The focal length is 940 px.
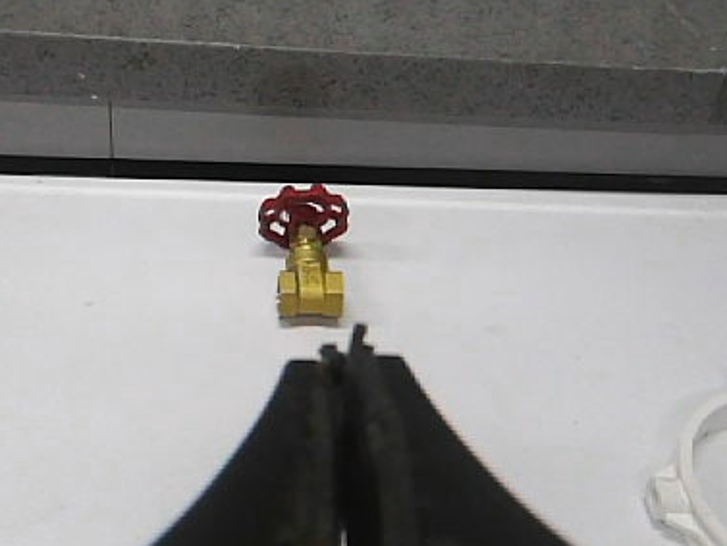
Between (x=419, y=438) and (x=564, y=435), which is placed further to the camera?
(x=564, y=435)

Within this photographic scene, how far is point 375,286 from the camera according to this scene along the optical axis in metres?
0.536

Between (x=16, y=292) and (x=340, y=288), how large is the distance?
170mm

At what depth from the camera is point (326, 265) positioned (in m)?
0.513

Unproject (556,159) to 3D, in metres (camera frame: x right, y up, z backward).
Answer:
(0.127, 0.075, -0.623)

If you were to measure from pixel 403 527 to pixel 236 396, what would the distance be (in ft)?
1.264

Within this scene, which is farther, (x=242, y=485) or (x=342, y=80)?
(x=342, y=80)

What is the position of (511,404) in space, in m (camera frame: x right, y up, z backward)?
(0.073, -0.064, -0.477)

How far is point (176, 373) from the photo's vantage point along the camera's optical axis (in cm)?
46.5

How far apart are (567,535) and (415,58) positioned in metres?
0.277

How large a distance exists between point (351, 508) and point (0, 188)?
1.669 feet

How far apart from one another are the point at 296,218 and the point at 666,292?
0.221 m

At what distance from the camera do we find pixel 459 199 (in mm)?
614

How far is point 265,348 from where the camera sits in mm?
487

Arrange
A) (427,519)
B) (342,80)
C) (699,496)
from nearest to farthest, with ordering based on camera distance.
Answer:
(427,519) < (699,496) < (342,80)

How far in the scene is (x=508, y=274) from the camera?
0.557 meters

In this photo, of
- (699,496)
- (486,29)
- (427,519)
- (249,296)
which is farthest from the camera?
(486,29)

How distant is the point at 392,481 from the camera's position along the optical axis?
0.295ft

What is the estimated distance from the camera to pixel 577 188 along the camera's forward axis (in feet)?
2.098

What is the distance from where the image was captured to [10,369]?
0.455 metres

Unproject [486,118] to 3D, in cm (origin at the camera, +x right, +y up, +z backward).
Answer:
(7.7, 9.6, -58.4)

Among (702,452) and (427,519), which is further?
(702,452)

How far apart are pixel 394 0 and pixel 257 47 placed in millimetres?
121
